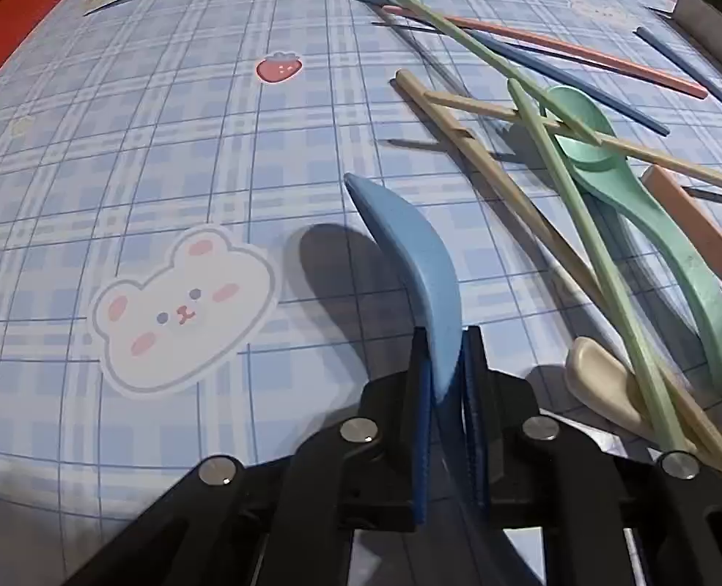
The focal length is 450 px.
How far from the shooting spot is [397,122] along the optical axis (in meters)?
0.19

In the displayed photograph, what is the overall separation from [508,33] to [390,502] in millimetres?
260

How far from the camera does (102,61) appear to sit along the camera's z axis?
0.23 meters

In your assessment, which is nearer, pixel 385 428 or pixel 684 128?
pixel 385 428

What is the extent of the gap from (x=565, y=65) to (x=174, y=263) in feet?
0.78

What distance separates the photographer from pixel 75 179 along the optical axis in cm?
17.3

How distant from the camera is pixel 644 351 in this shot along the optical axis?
0.374 ft

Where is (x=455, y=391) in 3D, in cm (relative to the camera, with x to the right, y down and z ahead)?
(2.3, 2.5, 11.0)

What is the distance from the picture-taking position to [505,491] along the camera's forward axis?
0.227ft

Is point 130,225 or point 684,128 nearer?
point 130,225

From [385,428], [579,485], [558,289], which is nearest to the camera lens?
[579,485]

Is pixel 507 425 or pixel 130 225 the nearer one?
pixel 507 425

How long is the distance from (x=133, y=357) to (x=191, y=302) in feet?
0.09

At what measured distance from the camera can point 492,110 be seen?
0.18m

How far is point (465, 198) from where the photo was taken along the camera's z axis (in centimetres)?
16.7

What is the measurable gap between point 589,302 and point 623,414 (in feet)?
0.15

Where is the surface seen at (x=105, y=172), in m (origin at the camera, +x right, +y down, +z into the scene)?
(-0.116, -0.048, 0.174)

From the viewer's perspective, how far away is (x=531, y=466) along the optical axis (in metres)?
0.07

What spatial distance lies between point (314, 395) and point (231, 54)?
0.644 feet

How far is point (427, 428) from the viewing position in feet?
0.29

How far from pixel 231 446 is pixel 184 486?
0.167ft

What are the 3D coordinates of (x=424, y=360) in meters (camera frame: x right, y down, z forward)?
(0.015, 0.016, 0.108)

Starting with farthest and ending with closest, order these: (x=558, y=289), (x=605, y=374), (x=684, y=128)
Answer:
(x=684, y=128)
(x=558, y=289)
(x=605, y=374)
